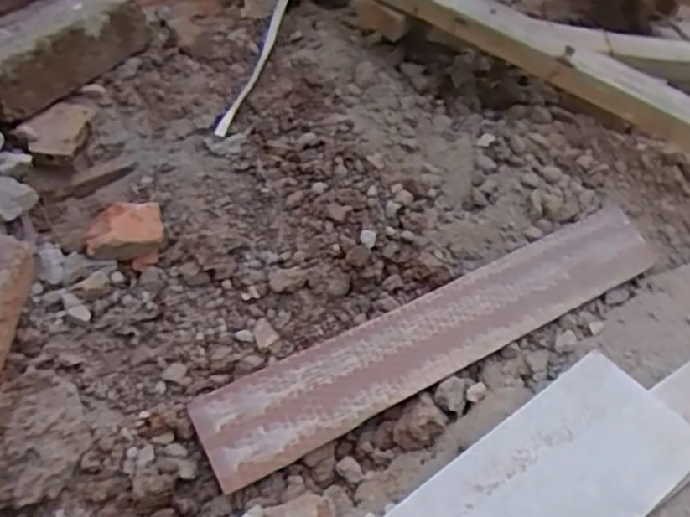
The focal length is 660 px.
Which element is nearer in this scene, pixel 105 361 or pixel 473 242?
pixel 105 361

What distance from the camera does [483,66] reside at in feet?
3.367

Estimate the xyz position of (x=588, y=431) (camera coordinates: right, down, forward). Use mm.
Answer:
(254, 181, 675)

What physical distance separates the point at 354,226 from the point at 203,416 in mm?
275

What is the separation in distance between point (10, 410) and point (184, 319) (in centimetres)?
18.5

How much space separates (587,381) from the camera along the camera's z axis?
2.345ft

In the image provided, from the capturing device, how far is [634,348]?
2.528 ft

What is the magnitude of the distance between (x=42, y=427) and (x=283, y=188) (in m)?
0.370

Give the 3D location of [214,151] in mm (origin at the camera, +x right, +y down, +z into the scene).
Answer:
(-159, -132, 826)

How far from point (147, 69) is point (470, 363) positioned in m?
0.529

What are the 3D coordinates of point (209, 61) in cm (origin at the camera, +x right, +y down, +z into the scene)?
(-17.5, -25.7, 87.4)

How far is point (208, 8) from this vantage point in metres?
1.045

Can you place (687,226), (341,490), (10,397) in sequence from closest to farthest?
(10,397)
(341,490)
(687,226)

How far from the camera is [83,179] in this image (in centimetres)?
77.6

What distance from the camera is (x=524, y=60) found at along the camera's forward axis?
2.901 ft

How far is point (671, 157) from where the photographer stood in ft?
3.113

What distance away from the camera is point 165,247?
0.769 metres

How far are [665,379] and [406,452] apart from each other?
0.303m

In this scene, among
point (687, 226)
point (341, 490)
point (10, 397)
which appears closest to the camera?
point (10, 397)

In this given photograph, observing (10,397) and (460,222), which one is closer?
(10,397)

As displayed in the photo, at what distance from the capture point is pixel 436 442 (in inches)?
27.91

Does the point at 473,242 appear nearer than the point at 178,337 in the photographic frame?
No

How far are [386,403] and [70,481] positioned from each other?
316mm
